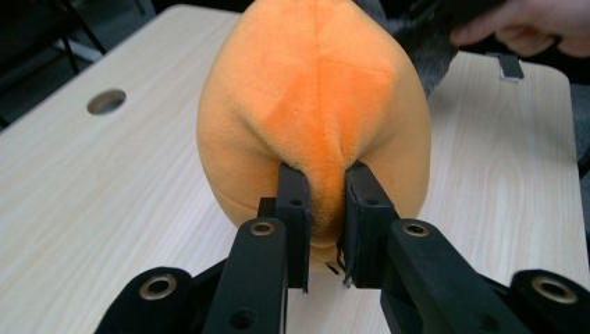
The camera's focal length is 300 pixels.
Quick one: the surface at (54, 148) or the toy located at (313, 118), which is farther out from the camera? Looks like the surface at (54, 148).
